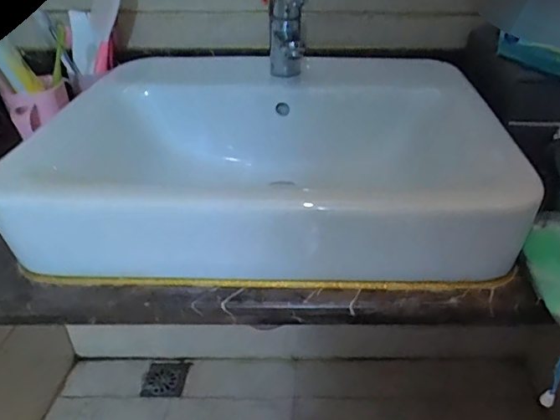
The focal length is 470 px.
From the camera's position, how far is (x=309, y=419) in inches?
43.54

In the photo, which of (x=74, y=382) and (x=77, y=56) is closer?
(x=77, y=56)

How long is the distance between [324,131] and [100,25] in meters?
0.401

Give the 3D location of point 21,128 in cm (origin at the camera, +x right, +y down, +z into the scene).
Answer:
(-35.2, -11.2, 67.7)

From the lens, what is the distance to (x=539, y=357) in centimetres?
97.6

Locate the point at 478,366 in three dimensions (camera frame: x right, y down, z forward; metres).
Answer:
(0.461, 0.365, 1.064)

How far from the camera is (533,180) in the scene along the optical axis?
1.398 feet

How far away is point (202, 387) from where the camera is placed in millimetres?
1150

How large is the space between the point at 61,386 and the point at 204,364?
0.340 metres

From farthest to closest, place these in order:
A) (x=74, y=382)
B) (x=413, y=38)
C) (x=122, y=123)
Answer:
1. (x=74, y=382)
2. (x=413, y=38)
3. (x=122, y=123)

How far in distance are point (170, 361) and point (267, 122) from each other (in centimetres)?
78.9

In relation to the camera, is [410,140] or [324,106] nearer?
[410,140]

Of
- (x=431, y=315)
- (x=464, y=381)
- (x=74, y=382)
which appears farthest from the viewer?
(x=74, y=382)

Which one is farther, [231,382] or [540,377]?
[231,382]

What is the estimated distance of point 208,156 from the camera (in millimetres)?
702

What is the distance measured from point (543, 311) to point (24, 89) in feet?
2.284

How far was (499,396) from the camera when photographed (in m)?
1.050

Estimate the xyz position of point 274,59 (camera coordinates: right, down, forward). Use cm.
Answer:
(-0.7, -22.1, 69.8)

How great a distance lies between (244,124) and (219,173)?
0.081 metres

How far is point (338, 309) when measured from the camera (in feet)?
1.485

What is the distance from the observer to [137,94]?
65.8cm

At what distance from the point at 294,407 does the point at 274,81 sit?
77.1 cm

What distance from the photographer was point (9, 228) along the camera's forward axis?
1.544 feet
